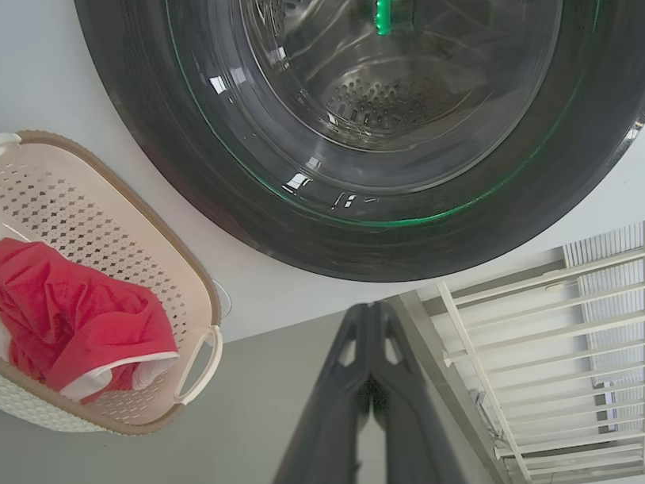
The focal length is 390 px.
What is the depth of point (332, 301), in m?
0.511
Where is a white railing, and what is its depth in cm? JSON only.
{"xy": [560, 354], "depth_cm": 176.8}
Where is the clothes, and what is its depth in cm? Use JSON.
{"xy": [60, 308], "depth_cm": 35.3}
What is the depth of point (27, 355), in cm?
37.3
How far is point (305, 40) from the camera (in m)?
0.375
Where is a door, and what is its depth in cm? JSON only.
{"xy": [616, 132], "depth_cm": 33.3}
